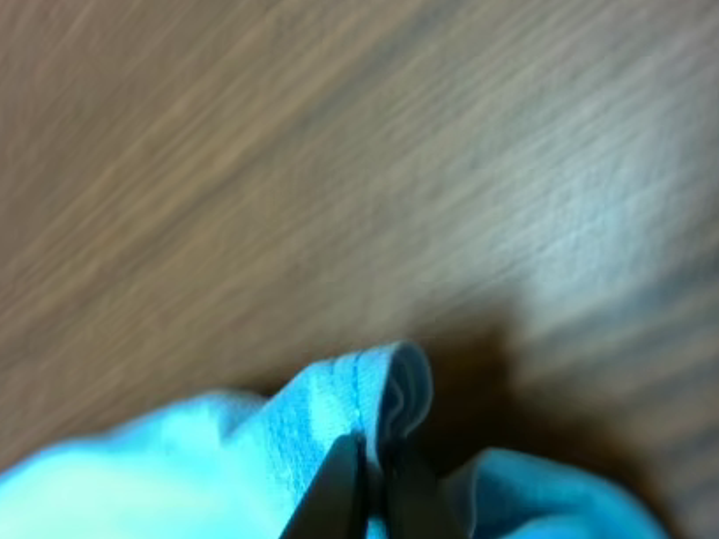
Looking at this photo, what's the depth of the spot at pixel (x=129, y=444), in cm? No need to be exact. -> 20 cm
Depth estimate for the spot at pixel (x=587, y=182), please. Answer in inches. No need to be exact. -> 5 in
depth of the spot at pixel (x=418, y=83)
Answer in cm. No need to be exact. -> 14 cm
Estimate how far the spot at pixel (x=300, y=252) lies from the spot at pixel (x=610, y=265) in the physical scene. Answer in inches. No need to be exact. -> 3 in
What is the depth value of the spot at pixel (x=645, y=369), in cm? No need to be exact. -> 12 cm
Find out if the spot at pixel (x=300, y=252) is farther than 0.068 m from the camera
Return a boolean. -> true
